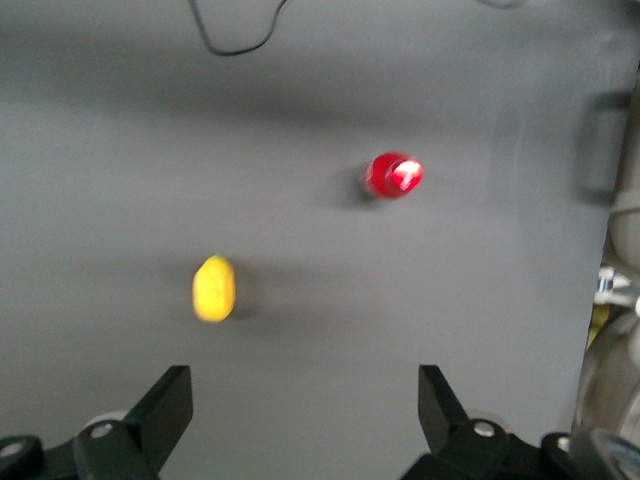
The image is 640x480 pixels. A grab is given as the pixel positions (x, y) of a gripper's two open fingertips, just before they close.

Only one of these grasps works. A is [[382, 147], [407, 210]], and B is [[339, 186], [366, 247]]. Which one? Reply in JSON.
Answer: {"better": "A", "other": "misses"}

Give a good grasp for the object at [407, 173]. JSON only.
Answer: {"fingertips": [[390, 149], [395, 207]]}

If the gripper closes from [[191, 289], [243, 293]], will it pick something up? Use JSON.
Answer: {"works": true}

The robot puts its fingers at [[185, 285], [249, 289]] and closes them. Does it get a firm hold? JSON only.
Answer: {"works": true}

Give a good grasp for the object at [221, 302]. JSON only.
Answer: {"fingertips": [[192, 286], [242, 287]]}

